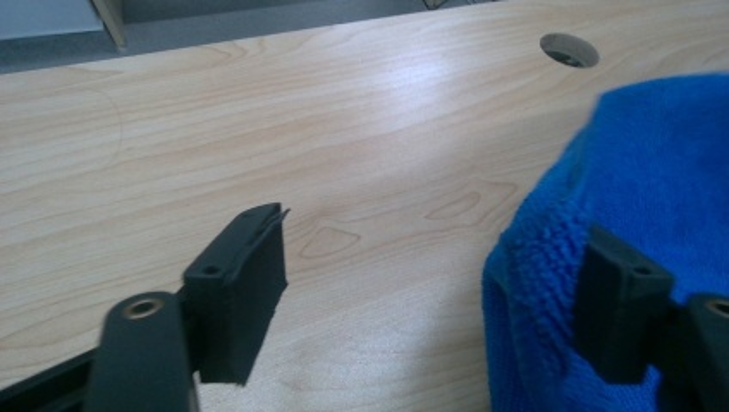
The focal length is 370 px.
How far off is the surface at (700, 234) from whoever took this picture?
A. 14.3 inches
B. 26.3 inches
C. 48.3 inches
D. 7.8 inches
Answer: D
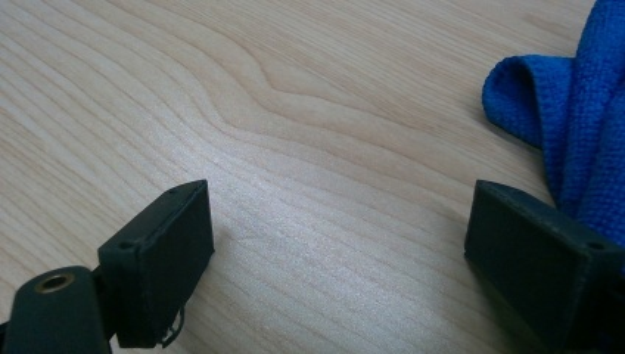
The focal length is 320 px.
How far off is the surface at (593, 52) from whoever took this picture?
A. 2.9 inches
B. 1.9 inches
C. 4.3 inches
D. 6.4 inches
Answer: C
